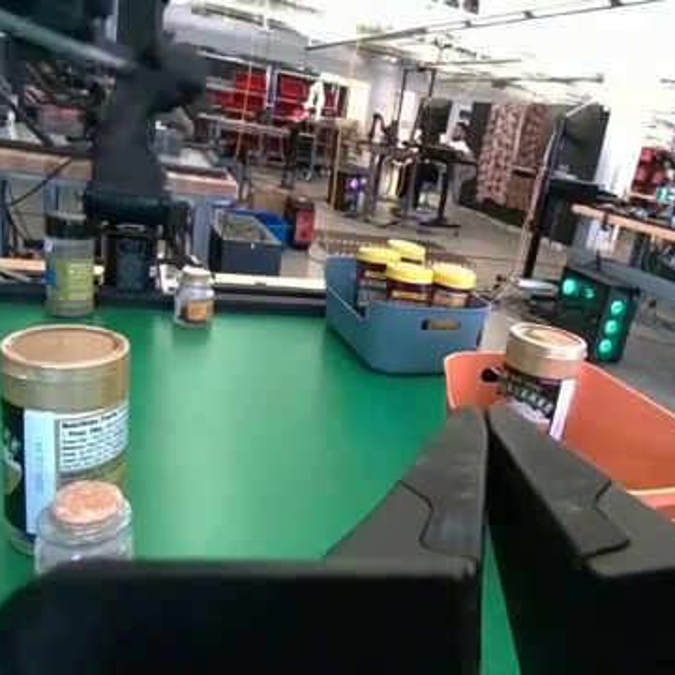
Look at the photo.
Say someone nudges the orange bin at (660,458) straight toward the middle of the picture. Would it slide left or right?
left
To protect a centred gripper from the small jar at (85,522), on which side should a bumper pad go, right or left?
left
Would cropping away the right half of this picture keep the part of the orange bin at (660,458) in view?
no
